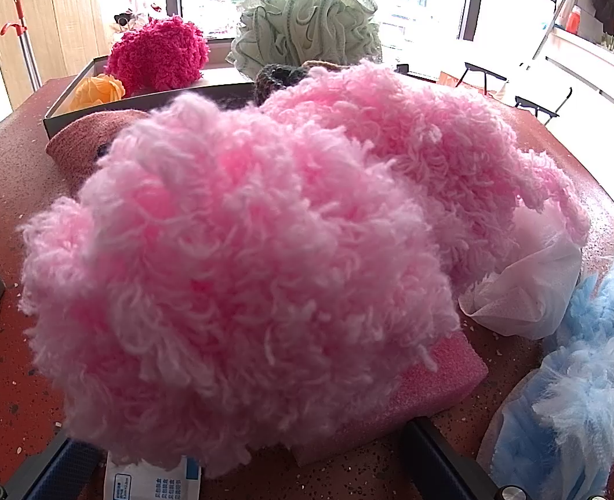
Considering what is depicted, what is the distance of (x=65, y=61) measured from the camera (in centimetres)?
112.9

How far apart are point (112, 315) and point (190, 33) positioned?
33.3 cm

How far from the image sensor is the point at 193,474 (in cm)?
8.8

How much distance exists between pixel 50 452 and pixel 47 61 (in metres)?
1.648

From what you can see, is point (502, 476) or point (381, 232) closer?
point (381, 232)

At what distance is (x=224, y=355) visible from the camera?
0.158 feet

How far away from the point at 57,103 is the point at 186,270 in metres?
0.289

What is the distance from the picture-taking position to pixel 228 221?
0.047 meters

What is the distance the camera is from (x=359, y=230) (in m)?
0.054

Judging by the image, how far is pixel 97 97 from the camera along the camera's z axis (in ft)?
0.767

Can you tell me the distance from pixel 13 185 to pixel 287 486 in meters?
0.264

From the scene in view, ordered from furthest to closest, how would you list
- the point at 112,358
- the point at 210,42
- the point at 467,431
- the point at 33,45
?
1. the point at 33,45
2. the point at 210,42
3. the point at 467,431
4. the point at 112,358

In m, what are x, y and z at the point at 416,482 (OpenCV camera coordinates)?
(0.037, 0.068, 0.089)

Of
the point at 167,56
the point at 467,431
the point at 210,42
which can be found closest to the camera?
the point at 467,431

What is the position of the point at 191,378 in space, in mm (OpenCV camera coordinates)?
(-16, 18, 46)

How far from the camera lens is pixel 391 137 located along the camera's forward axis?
7.6 centimetres

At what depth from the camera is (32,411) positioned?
0.091 metres

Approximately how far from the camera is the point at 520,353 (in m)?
0.138

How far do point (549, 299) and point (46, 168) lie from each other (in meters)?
0.308

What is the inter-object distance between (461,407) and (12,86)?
1.347 m

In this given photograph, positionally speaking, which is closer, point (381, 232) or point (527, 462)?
point (381, 232)

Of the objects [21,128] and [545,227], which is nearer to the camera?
[545,227]

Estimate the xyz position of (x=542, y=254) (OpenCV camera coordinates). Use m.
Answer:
(0.087, -0.003, 0.110)
